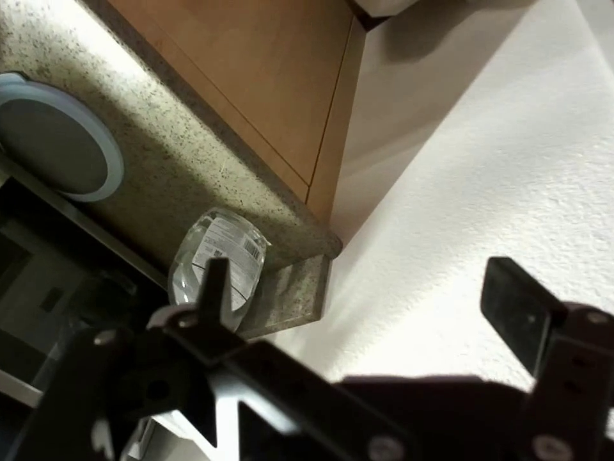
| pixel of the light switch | No light switch in this image. |
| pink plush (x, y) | Not in this picture. |
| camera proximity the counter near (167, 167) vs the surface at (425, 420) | The surface at (425, 420). |
